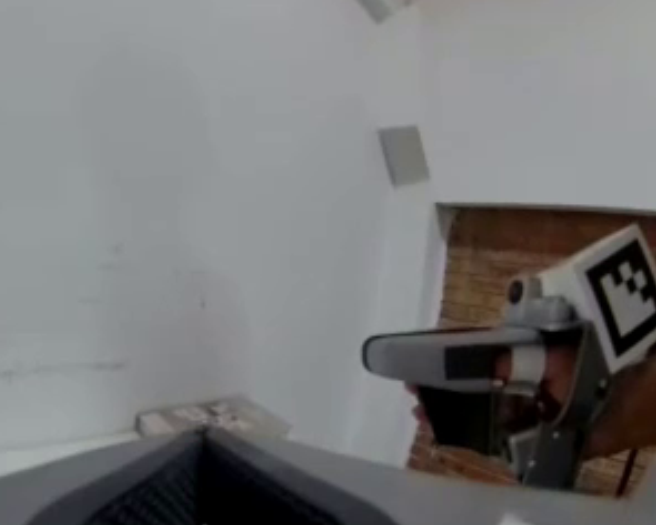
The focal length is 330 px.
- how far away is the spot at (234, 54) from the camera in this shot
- 649 millimeters.
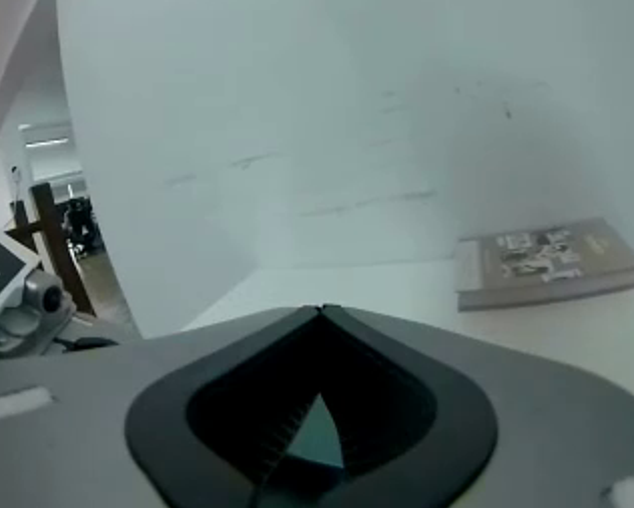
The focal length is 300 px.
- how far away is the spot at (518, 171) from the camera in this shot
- 462 millimeters.
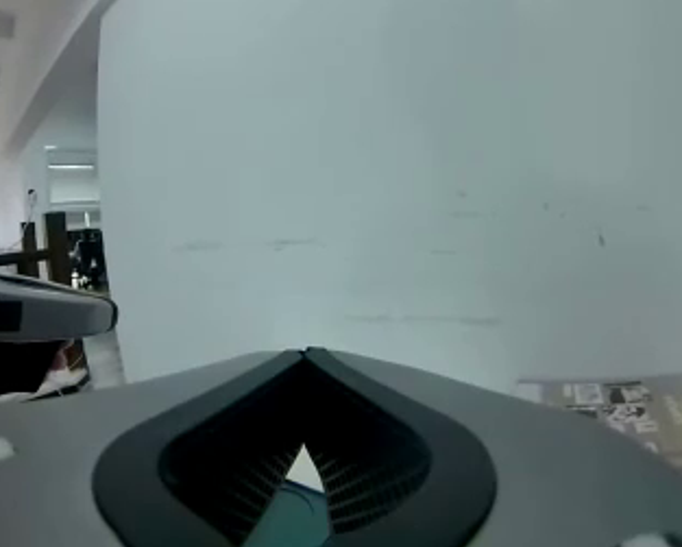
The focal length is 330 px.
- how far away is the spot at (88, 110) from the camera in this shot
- 2386 millimeters.
